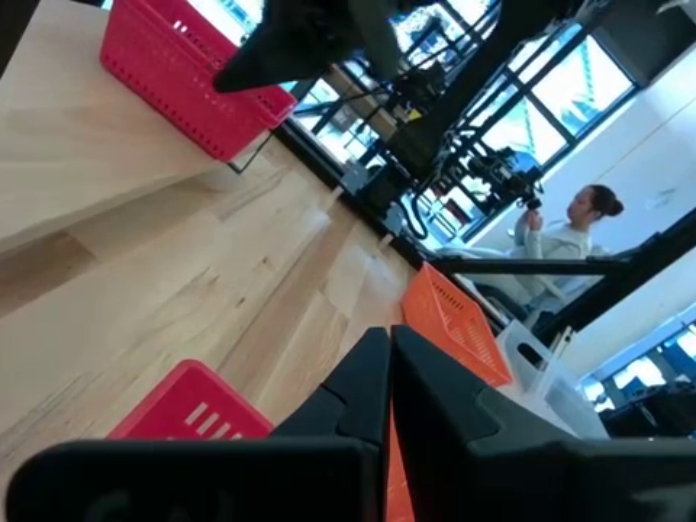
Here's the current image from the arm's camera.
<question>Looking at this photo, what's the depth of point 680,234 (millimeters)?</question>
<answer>683</answer>
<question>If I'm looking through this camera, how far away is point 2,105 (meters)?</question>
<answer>0.262</answer>
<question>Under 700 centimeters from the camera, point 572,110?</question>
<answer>yes</answer>
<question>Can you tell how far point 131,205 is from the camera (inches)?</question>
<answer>14.3</answer>
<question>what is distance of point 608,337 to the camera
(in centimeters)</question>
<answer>368.0</answer>
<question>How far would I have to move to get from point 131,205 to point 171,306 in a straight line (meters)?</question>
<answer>0.101</answer>
